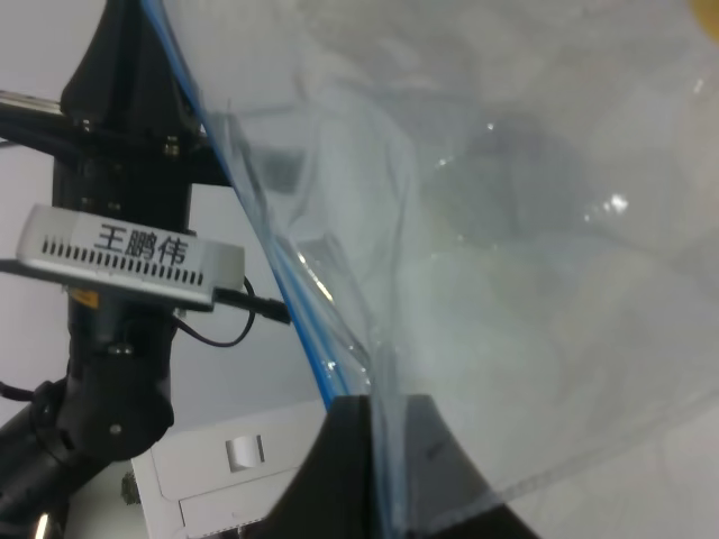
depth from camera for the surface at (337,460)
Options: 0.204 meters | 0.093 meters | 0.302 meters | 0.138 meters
0.093 meters
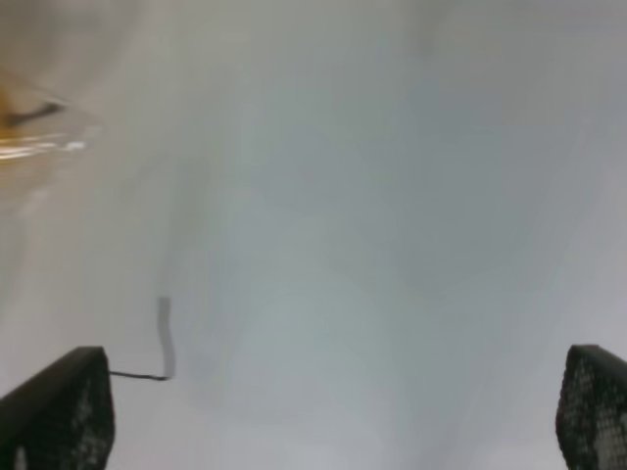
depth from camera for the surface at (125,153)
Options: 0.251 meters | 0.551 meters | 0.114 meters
0.251 meters
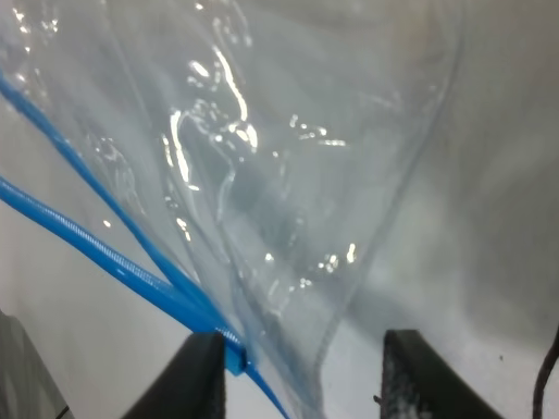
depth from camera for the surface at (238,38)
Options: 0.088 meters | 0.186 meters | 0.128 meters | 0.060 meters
0.186 meters
